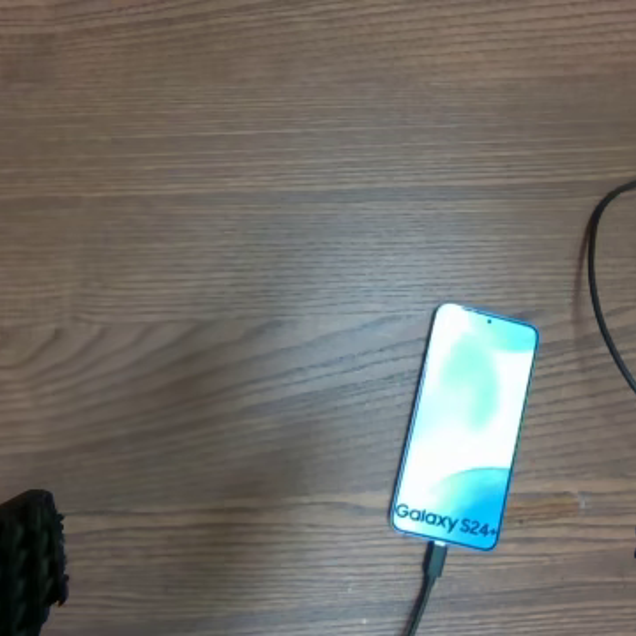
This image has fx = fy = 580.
Question: Quick one: depth of the phone at pixel 461,447?
Answer: 39.1 centimetres

Question: In the real world, how long is the phone at pixel 461,447?
Answer: 15.8 centimetres

Question: What's the grasp width for the phone at pixel 461,447?
Answer: 7.5 centimetres

